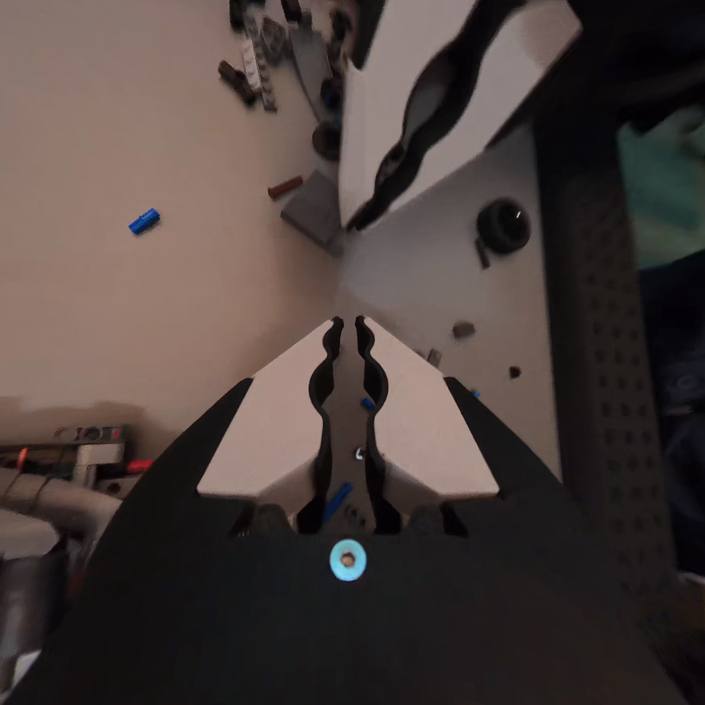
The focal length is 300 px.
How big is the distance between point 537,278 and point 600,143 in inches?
6.25

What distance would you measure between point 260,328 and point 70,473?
0.337 feet

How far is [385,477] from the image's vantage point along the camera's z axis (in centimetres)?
7.0

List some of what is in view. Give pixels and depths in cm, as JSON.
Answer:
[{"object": "bench", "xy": [108, 303], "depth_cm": 14.6}]

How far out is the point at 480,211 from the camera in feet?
0.809

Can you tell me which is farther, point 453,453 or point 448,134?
point 448,134

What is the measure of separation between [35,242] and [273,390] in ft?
0.481

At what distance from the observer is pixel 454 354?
0.218 metres

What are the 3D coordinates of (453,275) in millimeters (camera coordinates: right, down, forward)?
(76, -57, 227)

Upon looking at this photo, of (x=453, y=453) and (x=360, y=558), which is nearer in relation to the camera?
(x=360, y=558)

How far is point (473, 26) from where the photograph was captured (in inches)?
4.04

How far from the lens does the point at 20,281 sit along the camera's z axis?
0.441 feet

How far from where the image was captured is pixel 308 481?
0.228 feet

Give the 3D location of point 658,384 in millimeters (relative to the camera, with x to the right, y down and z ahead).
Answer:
(275, 29, 273)

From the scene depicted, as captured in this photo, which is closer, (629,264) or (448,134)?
(448,134)

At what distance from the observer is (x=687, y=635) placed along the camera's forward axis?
233 mm

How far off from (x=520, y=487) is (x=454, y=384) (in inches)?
1.36

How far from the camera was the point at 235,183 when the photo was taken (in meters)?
0.176
